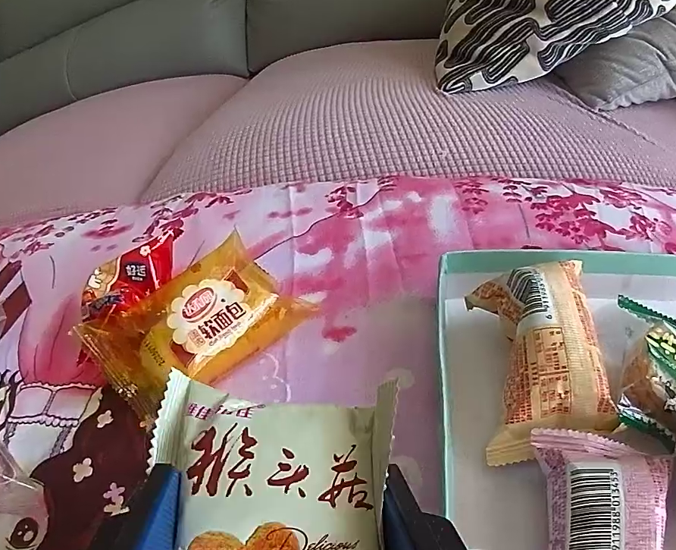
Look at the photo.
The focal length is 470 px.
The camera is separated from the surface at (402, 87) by 50.0 cm.
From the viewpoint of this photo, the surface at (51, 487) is 18.3 cm away.
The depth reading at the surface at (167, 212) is 37.6 cm.
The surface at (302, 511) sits 9.6 cm from the camera.
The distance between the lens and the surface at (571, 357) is 16.5 cm.
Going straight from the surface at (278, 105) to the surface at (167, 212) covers 23.5 cm.
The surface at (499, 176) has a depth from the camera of 35.8 cm.
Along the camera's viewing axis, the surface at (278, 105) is 53.9 cm out.
